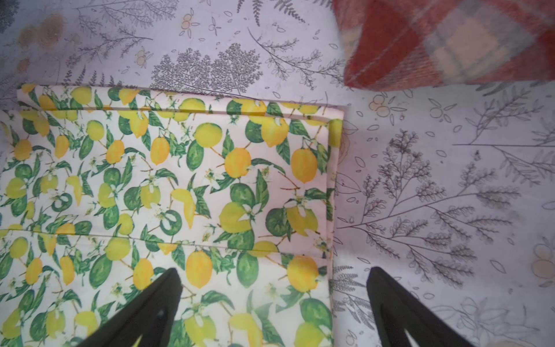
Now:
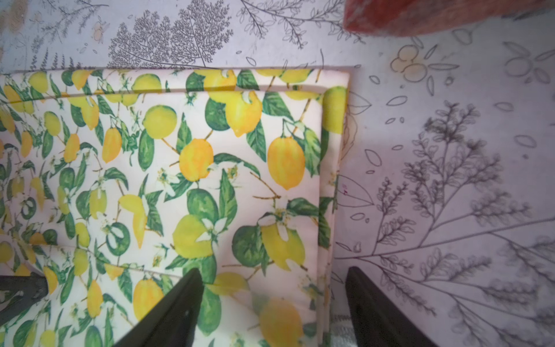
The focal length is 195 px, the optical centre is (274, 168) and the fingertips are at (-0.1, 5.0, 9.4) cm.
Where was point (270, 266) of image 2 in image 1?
[293, 234]
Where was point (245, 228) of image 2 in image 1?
[274, 210]
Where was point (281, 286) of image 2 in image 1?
[301, 246]
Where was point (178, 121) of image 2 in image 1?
[223, 135]
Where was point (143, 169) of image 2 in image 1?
[191, 169]
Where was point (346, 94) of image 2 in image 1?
[342, 123]
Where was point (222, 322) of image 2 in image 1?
[259, 276]
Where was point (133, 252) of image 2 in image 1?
[184, 231]
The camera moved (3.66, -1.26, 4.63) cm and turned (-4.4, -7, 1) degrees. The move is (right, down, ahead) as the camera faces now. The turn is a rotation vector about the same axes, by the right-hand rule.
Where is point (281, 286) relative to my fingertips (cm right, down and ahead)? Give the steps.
In image 1: (301, 246)
Lens distortion: small
With the camera's turn undone = (301, 246) rotated by (4.4, 7, -1) degrees = (326, 230)
Shift in y = 230 - 286 = -56 px
Pixels from centre = 230 - 168 = 62 px
Depth = (focal length * move down - pixels from centre * move ahead) / shift = (195 * (-1.26) - 62 * 4.63) / (-56) = (-245.7 - 287.06) / (-56) = -532.76 / (-56) = 9.5 cm
Right of the camera ~ 0.4 cm
Down from the camera ~ 5.4 cm
Offset = (right, down, depth) - fingertips = (0.4, 5.4, 9.5) - (-0.1, 5.0, 9.4) = (0.5, 0.4, 0.1) cm
Between the fingers? yes
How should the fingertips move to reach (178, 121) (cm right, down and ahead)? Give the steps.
In image 1: (223, 135)
Lens distortion: small
With the camera's turn undone = (223, 135) rotated by (4.4, 7, -1) degrees = (247, 121)
Shift in x = 247 - 178 = 69 px
Pixels from centre = 247 - 274 = -27 px
Depth = (focal length * move right - pixels from centre * move ahead) / shift = (195 * 3.66 - (-27) * 4.63) / 69 = (713.7 - (-125.01)) / 69 = 838.71 / 69 = 12.2 cm
Right of the camera = (x - centre x) * depth / focal length = (178 - 274) * 12.2 / 195 = -6.0 cm
Down from the camera = (y - centre y) * depth / focal length = (121 - 168) * 12.2 / 195 = -2.9 cm
Offset = (right, down, depth) - fingertips = (-6.0, -2.9, 12.2) - (-0.1, 5.0, 9.4) = (-5.9, -7.9, 2.8) cm
Between the fingers? no
